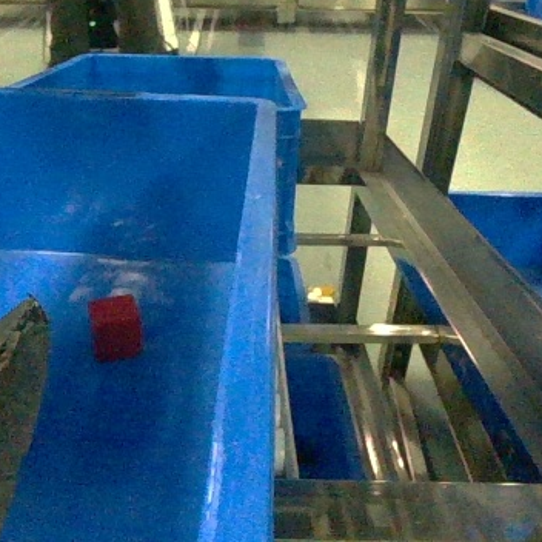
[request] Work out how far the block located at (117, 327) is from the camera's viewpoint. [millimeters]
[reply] It's 470 millimeters away.
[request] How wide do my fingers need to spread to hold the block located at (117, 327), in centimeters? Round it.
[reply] 4 centimeters, roughly.
